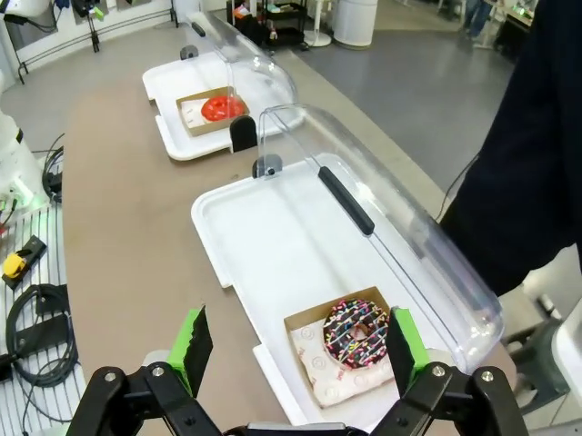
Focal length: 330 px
Input: From the chocolate donut seen at x=356, y=333, how far is the spot at x=108, y=217 (mm)? Digits only.
Output: 475
Input: What's the distance between the spot at x=261, y=22 and the spot at x=96, y=169 (mm)? Digits only.
Output: 2937
Input: distance from camera to the chocolate donut seen at x=356, y=333 (mm)? Digits only.
Output: 405
Input: From the camera, how far is the spot at x=96, y=169 (mm)? Digits only.
Output: 621
Input: How far is the spot at x=261, y=22 from me, looking through this camera (mm)? Digits only.
Output: 2850
Input: What distance separates the spot at x=108, y=217 from the camera (mm)? Digits only.
Output: 549
